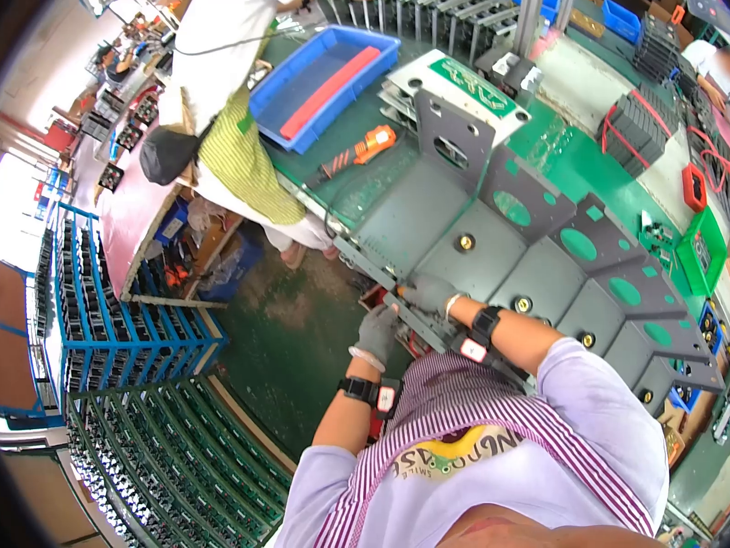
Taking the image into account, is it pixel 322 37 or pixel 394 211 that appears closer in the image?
pixel 394 211

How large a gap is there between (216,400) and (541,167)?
1703mm

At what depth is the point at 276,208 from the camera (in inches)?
30.20

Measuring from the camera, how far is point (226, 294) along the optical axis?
1.449 meters

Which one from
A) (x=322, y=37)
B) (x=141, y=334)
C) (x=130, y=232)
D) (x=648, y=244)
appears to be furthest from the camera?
(x=141, y=334)

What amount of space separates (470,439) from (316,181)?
588mm

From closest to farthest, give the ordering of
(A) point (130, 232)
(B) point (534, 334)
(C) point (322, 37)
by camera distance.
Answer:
(B) point (534, 334)
(C) point (322, 37)
(A) point (130, 232)

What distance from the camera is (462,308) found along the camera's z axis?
0.415 m

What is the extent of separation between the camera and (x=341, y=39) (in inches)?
26.73

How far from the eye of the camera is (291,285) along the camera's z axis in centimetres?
148.1

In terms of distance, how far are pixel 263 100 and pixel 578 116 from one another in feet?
3.009

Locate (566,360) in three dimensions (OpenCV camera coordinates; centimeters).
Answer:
(23.2, 10.4, 25.3)

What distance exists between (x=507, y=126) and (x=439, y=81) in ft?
0.553

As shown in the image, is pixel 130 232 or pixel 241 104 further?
pixel 130 232

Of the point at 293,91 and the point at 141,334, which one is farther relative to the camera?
the point at 141,334

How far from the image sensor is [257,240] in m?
1.479

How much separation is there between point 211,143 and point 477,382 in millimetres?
745

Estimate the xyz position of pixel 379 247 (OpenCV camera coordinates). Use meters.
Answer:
(0.030, -0.055, 0.589)

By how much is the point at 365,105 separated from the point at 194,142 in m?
0.435

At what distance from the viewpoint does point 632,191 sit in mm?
449

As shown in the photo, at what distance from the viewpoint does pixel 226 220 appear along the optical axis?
3.888 feet

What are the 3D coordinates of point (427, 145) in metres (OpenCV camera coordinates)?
(0.133, -0.281, 0.558)

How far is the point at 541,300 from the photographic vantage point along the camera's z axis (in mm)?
489
